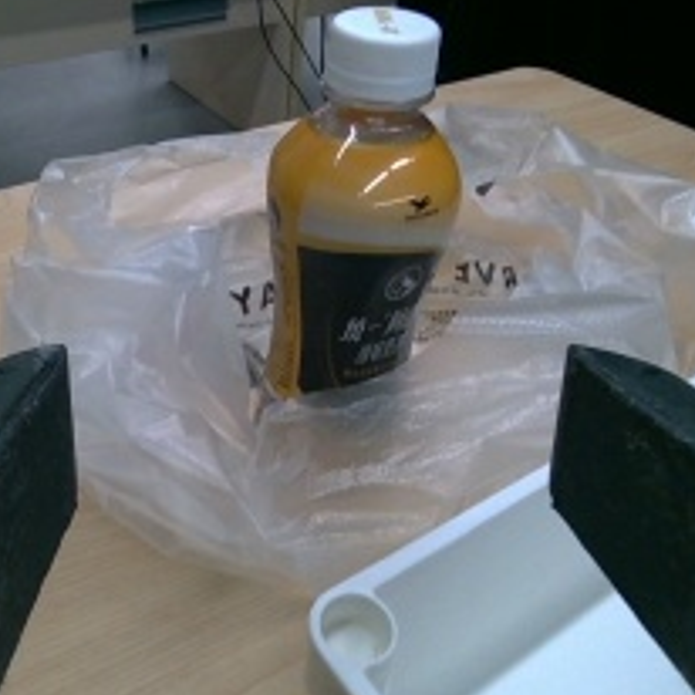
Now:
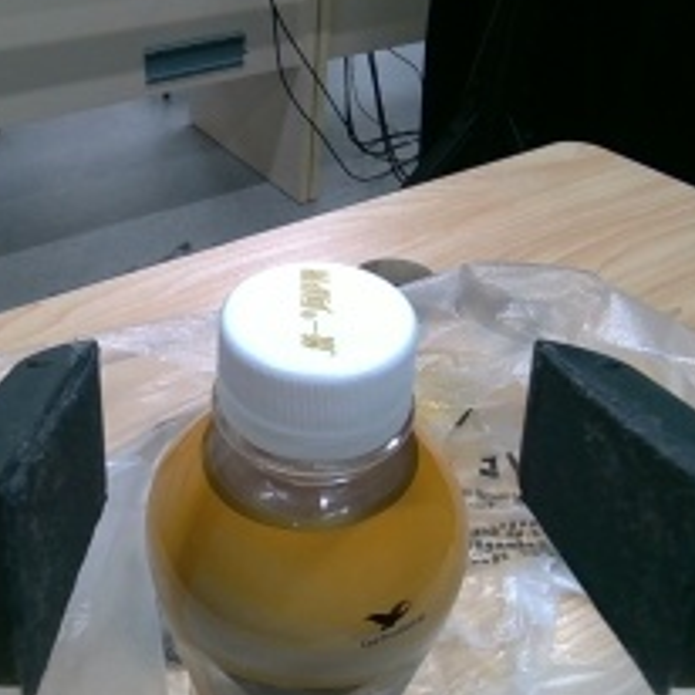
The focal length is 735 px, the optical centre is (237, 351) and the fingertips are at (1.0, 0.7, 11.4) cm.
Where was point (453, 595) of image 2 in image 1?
[454, 210]
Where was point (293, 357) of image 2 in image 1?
[377, 35]
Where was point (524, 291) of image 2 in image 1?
[491, 124]
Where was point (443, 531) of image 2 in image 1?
[449, 167]
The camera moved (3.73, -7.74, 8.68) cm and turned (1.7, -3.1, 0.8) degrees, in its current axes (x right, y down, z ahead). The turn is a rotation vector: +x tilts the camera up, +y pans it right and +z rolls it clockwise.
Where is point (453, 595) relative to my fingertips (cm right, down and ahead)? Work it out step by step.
In image 1: (454, 210)
Lens distortion: small
With the camera's turn undone = (454, 210) rotated by (-1.7, 3.1, -0.8) degrees = (495, 227)
Disparity in y = 227 - 595 = -368 px
Pixels from centre = 227 - 351 = -124 px
Depth = (focal length * move down - pixels from centre * move ahead) / disparity = (735 * (-7.74) - (-124) * 8.68) / (-368) = (-5688.9 - (-1076.32)) / (-368) = -4612.58 / (-368) = 12.5 cm
Right of the camera = (x - centre x) * depth / focal length = (453 - 237) * 12.5 / 735 = 3.7 cm
Down from the camera = (y - centre y) * depth / focal length = (595 - 351) * 12.5 / 735 = 4.1 cm
From the fingertips = (right, down, depth) - fingertips = (3.7, 4.1, 12.5) - (1.0, 0.7, 11.4) = (2.7, 3.4, 1.1) cm
If I closed now, would that point be between the fingertips? no
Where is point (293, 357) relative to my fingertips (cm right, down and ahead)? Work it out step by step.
In image 1: (377, 35)
Lens distortion: small
With the camera's turn undone = (377, 35) rotated by (-1.7, 3.1, -0.8) degrees = (412, 55)
Disparity in y = 55 - 357 = -302 px
Pixels from centre = 55 - 351 = -296 px
Depth = (focal length * move down - pixels from centre * move ahead) / disparity = (735 * (-7.74) - (-296) * 8.68) / (-302) = (-5688.9 - (-2569.28)) / (-302) = -3119.62 / (-302) = 10.3 cm
Right of the camera = (x - centre x) * depth / focal length = (293 - 237) * 10.3 / 735 = 0.8 cm
Down from the camera = (y - centre y) * depth / focal length = (357 - 351) * 10.3 / 735 = 0.1 cm
From the fingertips = (right, down, depth) - fingertips = (0.8, 0.1, 10.3) - (1.0, 0.7, 11.4) = (-0.2, -0.6, -1.1) cm
If I closed now, would that point be between the fingertips? yes
